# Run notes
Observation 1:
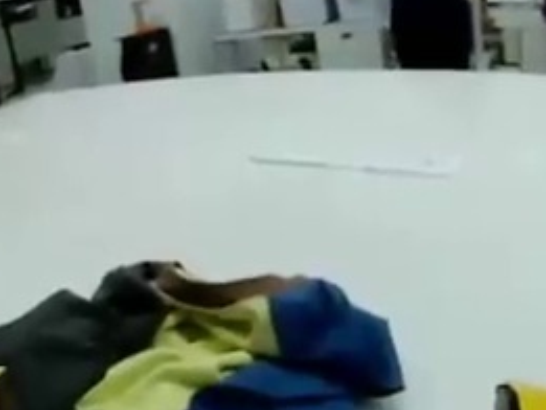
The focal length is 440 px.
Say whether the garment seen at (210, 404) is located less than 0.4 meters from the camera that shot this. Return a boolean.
true

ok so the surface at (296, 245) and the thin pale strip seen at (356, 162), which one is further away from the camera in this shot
the thin pale strip seen at (356, 162)

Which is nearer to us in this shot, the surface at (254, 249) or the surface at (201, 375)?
the surface at (201, 375)

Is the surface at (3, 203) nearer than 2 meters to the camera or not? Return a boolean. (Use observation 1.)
true

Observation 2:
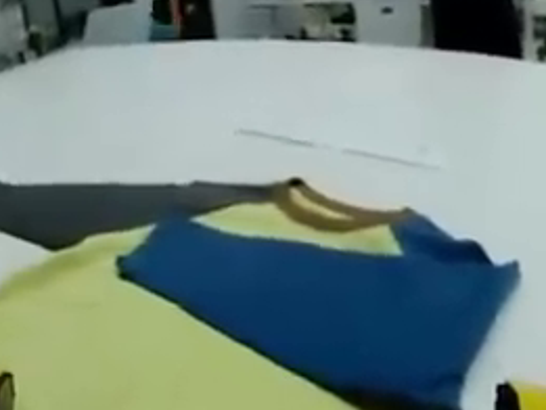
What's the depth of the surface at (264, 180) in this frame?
0.482 meters

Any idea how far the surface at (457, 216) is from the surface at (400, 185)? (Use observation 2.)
0.077 meters

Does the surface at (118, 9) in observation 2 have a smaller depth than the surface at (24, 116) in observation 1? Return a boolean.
false

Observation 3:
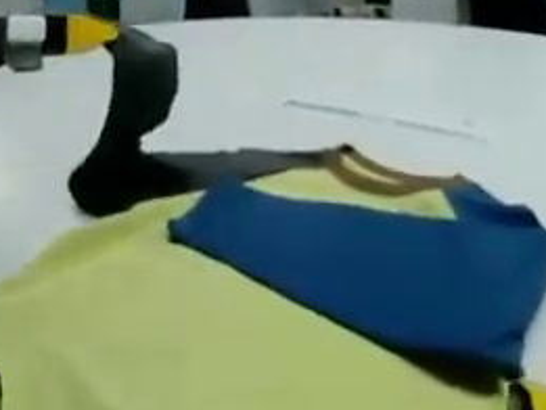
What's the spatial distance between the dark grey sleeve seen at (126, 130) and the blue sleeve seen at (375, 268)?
0.250 meters

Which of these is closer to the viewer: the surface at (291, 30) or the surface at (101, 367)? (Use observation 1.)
the surface at (101, 367)

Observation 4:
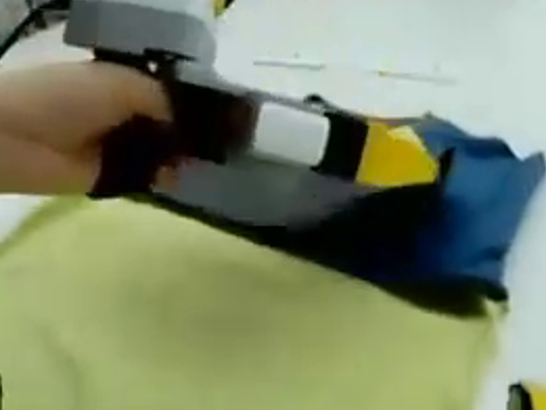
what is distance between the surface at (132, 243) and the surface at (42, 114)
0.167 meters

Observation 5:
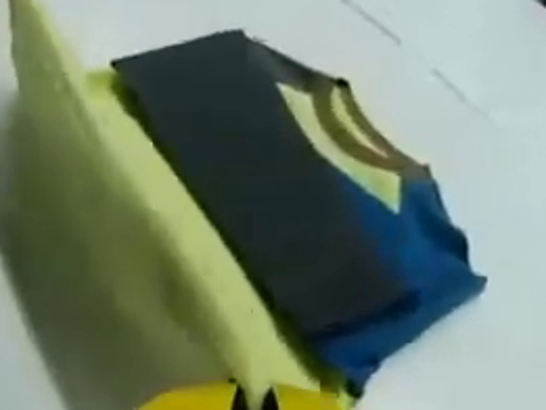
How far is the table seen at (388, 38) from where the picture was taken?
0.518 meters

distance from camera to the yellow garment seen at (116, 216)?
0.162 meters

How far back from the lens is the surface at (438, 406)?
0.264 meters

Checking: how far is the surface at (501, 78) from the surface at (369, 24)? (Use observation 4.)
0.301 meters

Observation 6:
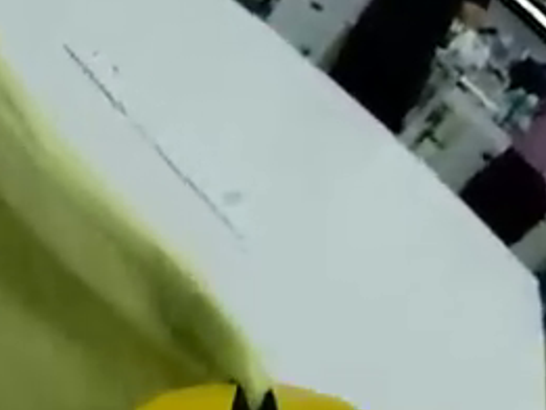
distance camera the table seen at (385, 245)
0.510 meters

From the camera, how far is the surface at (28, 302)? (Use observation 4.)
0.271 meters

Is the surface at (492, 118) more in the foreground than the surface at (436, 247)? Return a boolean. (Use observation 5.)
false

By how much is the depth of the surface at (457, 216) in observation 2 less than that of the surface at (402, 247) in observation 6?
0.148 meters

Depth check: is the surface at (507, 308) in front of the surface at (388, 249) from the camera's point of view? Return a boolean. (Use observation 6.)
false

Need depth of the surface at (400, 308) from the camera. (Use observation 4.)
0.222 meters

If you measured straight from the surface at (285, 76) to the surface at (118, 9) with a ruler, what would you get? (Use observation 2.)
1.307 meters

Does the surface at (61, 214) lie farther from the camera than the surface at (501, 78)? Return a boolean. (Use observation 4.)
false

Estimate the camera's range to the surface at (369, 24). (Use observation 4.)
0.663 meters

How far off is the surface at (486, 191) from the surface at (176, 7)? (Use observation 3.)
1.694 meters

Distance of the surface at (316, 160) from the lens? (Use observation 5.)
0.351 meters

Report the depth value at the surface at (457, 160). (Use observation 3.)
0.414 meters

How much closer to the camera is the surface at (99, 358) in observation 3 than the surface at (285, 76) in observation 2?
0.584 meters

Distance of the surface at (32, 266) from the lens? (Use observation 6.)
0.131 meters

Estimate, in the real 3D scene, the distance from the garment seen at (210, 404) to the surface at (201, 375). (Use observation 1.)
0.023 meters

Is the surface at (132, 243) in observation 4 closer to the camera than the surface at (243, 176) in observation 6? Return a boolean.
true

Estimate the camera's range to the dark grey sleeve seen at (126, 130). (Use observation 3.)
0.387 meters

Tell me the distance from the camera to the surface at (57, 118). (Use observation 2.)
0.808 meters

